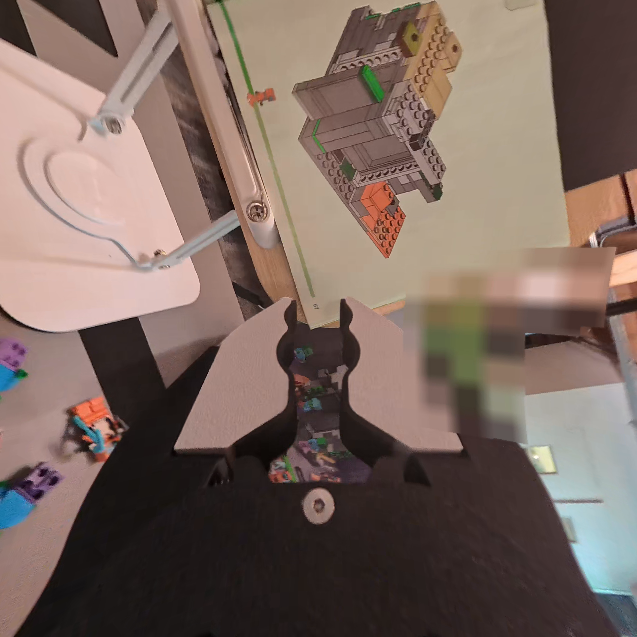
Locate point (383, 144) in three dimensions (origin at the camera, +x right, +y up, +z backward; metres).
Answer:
(0.036, 0.097, -0.149)

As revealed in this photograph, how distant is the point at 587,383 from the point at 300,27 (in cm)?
507.7

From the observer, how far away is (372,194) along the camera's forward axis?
0.502 feet

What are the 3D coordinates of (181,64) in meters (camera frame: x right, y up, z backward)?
(-0.812, 1.512, -1.589)

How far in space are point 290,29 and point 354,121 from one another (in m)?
0.053

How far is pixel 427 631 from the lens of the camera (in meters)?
0.037

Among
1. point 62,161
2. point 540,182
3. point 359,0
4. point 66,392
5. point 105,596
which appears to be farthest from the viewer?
point 62,161

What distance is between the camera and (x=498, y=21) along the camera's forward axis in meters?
0.146

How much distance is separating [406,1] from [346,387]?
201 mm

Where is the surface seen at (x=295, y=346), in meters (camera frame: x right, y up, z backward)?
(-0.023, -0.027, -0.264)

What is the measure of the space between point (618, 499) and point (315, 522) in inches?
233.91

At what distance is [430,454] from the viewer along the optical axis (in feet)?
0.204

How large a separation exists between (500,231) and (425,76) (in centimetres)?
9.7

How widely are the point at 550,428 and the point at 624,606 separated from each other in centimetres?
253.3

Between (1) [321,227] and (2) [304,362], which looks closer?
(1) [321,227]

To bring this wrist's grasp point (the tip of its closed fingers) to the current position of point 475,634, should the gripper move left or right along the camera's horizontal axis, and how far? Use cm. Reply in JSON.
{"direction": "right", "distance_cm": 2.1}

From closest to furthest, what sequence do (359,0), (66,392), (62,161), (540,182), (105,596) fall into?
(105,596) → (359,0) → (540,182) → (66,392) → (62,161)

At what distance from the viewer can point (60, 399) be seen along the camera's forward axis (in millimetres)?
182

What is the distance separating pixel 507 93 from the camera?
0.496 feet

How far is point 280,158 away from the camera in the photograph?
0.469ft

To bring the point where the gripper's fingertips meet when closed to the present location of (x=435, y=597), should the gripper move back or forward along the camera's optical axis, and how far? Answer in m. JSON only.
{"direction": "back", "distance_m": 0.105}

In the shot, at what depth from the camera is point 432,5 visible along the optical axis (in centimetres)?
14.2

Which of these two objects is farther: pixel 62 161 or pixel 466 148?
pixel 62 161

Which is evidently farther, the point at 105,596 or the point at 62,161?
the point at 62,161

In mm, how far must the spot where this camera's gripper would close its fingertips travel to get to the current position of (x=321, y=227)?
45

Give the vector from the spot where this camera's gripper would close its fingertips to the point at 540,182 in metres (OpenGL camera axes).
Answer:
(0.135, 0.074, -0.018)

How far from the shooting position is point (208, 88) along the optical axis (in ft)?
0.448
